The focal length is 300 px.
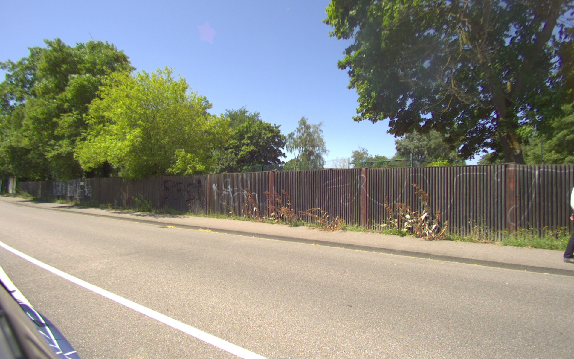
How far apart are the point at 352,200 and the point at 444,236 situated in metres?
3.01

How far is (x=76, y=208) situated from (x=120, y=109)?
31.2 feet

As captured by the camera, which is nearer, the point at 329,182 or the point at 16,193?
the point at 329,182

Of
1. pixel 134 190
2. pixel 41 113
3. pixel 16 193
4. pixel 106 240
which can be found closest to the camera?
pixel 106 240

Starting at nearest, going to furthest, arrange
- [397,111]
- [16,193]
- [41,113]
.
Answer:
[397,111]
[41,113]
[16,193]

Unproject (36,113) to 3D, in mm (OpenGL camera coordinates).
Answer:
(-17065, 4392, -20671)

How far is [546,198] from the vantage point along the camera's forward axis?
7357 mm

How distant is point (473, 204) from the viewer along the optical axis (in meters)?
8.26

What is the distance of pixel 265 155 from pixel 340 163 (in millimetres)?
49826

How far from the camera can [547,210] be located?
24.2ft

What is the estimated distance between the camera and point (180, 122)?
17.4 meters

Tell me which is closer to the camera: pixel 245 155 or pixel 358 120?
pixel 358 120

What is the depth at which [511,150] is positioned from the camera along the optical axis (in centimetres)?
1508

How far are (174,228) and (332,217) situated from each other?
20.8ft

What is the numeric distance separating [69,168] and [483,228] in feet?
93.7

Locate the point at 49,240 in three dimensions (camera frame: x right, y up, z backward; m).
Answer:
(-6.72, -1.74, -8.60)

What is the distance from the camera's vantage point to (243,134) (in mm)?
67649

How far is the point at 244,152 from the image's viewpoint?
218 feet

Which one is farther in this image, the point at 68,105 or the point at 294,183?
the point at 68,105

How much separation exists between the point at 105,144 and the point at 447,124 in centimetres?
1879

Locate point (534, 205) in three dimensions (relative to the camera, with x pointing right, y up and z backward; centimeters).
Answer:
(636, -67, -754)

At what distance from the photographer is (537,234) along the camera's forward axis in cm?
741

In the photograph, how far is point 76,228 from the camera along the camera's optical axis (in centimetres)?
1133
